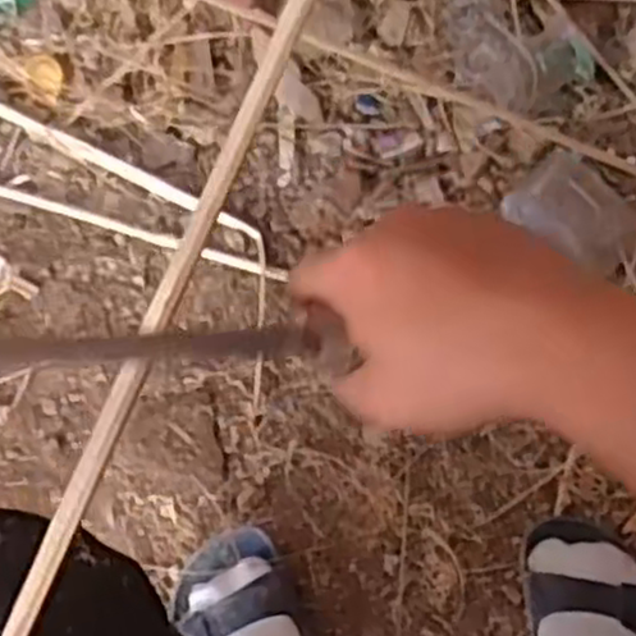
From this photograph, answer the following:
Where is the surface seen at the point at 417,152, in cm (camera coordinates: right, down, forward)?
(10.1, -15.9, 91.4)

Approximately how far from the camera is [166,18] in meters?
0.958

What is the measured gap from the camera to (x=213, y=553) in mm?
744

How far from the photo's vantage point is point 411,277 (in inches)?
13.21

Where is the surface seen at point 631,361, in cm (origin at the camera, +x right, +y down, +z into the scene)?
(10.5, 1.5, 29.8)

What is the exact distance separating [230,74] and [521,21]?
297 millimetres

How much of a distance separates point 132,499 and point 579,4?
0.653 metres

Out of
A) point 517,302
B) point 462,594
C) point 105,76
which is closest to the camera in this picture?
point 517,302

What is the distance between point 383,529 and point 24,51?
1.908 ft

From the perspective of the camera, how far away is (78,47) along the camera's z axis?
954 millimetres

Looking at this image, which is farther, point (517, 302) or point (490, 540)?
point (490, 540)

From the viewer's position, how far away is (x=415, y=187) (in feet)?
2.932

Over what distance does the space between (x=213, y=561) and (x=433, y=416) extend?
444mm

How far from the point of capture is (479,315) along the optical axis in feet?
1.065

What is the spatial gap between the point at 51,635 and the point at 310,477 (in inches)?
17.32

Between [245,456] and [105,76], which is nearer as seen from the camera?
[245,456]

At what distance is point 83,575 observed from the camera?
0.400m

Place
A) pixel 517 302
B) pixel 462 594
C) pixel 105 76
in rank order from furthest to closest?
pixel 105 76
pixel 462 594
pixel 517 302

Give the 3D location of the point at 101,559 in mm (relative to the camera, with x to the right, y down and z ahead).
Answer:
(-97, 110, 413)

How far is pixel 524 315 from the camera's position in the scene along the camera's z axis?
316mm

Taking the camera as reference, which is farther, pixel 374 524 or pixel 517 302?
pixel 374 524

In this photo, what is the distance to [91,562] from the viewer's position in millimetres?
408

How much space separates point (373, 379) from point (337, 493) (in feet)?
1.511
